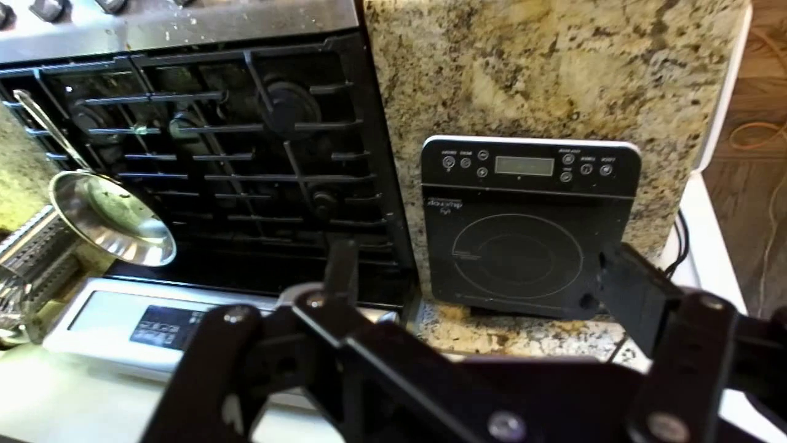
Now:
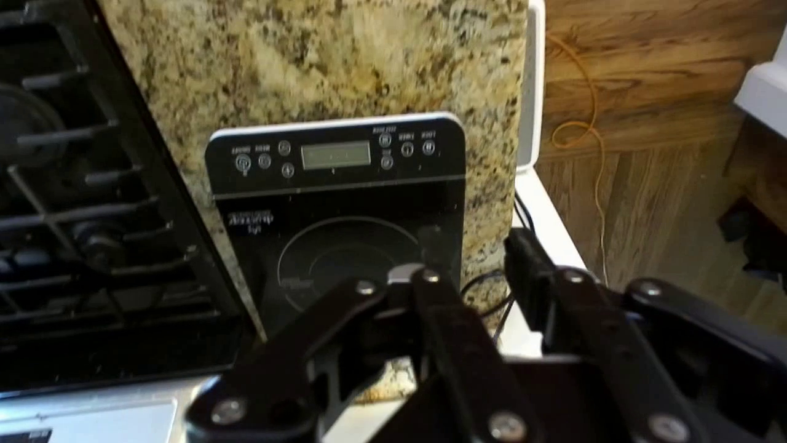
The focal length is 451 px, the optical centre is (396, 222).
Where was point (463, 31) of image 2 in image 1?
[660, 76]
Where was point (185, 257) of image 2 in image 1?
[383, 219]
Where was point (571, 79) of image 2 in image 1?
[768, 77]
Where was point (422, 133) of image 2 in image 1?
[603, 157]
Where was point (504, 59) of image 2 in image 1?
[695, 101]
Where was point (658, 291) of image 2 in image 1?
on the gripper
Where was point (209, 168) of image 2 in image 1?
[422, 162]
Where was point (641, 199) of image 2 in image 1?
out of view
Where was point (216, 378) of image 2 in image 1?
[392, 313]
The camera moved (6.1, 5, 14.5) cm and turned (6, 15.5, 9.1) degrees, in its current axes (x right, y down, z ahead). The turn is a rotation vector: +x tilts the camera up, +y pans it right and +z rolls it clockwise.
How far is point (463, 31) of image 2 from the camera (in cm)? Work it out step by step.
In image 1: (660, 76)
Lens distortion: small
Corrected for the turn = (660, 76) rotated by (-6, -15.5, -9.1) degrees = (492, 113)
Disparity in y = 113 - 31 = 82 px
Pixels from centre = 113 - 222 = -109 px
Depth = (focal length * move down - pixels from centre * move ahead) / disparity = (451 * 5 - (-109) * 14.5) / 82 = (2255 - (-1580.5)) / 82 = 3835.5 / 82 = 46.8 cm
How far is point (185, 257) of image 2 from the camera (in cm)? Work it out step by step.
In image 1: (383, 219)
Lens distortion: small
Corrected for the turn = (383, 219) rotated by (-6, -15.5, -9.1) degrees = (260, 280)
Disparity in x = 260 - 185 = 75 px
Pixels from centre = 260 - 396 = -136 px
Depth = (focal length * move right - pixels from centre * move ahead) / disparity = (451 * 6.1 - (-136) * 14.5) / 75 = (2751.1 - (-1972)) / 75 = 4723.1 / 75 = 63.0 cm
